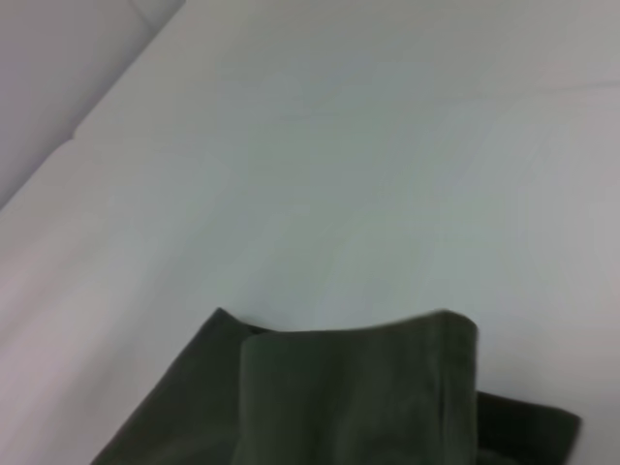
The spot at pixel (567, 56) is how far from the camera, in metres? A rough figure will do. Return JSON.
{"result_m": 0.40}
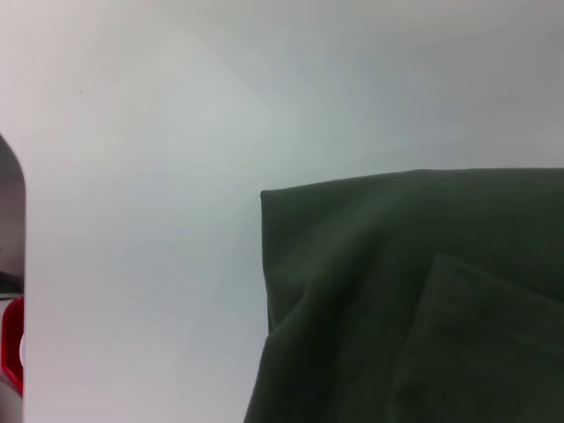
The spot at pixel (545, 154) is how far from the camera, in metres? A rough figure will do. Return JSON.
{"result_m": 0.25}
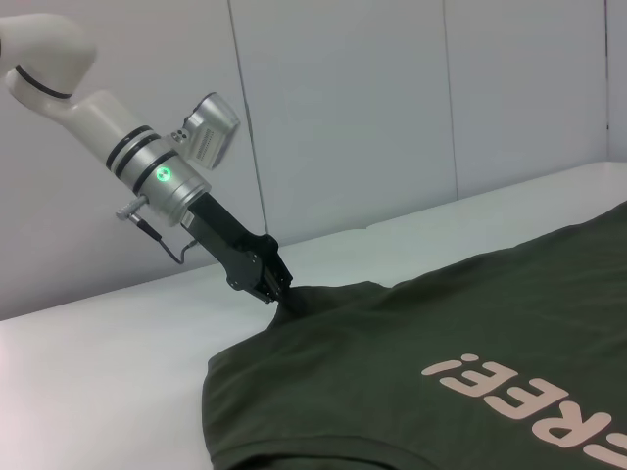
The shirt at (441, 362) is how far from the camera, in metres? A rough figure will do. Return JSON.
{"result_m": 0.48}
